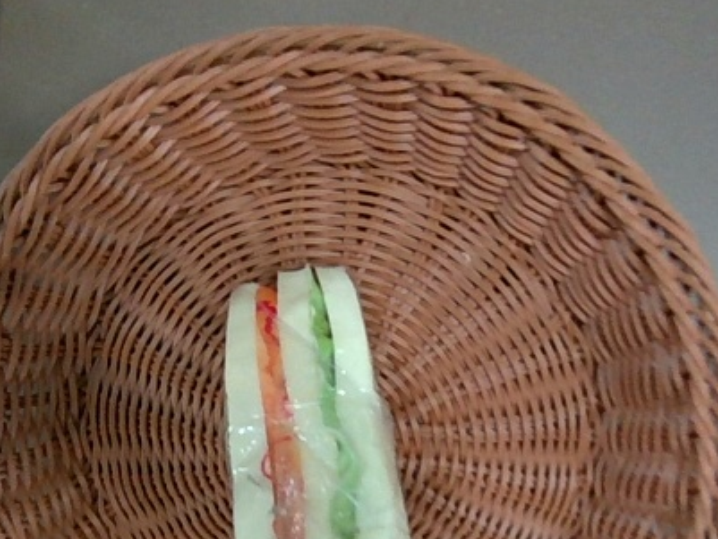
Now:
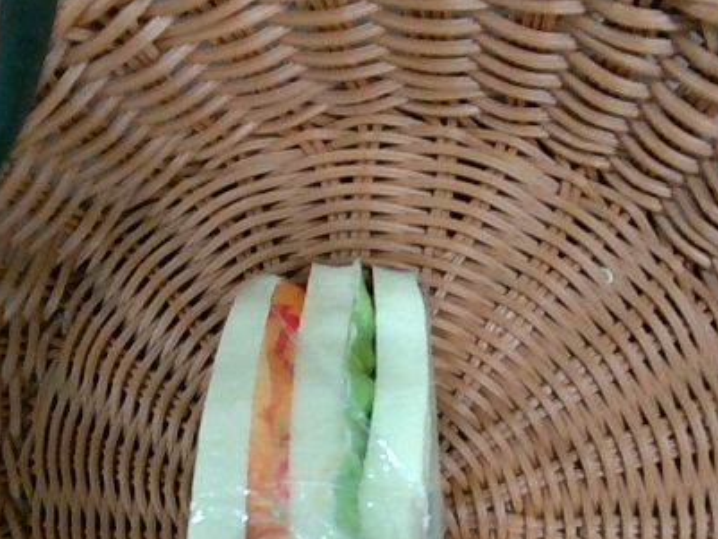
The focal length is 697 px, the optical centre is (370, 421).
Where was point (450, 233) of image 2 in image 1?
[359, 241]
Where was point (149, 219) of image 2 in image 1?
[154, 252]
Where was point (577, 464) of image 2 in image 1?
[461, 385]
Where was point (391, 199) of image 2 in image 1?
[317, 222]
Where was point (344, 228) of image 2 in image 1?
[288, 244]
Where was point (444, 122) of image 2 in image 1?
[347, 167]
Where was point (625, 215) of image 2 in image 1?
[474, 216]
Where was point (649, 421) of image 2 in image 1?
[505, 351]
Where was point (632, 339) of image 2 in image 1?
[487, 298]
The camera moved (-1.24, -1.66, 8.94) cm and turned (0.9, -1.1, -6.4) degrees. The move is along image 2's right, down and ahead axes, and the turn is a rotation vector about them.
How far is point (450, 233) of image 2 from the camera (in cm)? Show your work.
In image 1: (359, 241)
Lens distortion: small
With the camera's turn undone = (359, 241) rotated by (-0.9, 1.1, 6.4) degrees = (392, 253)
Disparity in x = 392 - 450 = -58 px
Pixels from centre = 392 - 370 = 22 px
Depth = (focal length * move right - pixels from centre * move ahead) / disparity = (697 * (-1.24) - 22 * 8.94) / (-58) = (-864.28 - 196.68) / (-58) = -1060.96 / (-58) = 18.3 cm
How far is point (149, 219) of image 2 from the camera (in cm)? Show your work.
In image 1: (154, 252)
Lens distortion: small
With the camera's turn undone = (154, 252) rotated by (-0.9, 1.1, 6.4) degrees = (189, 242)
Disparity in x = 189 - 149 = 40 px
Pixels from centre = 189 - 370 = -181 px
Depth = (focal length * move right - pixels from centre * move ahead) / disparity = (697 * (-1.24) - (-181) * 8.94) / 40 = (-864.28 - (-1618.14)) / 40 = 753.86 / 40 = 18.8 cm
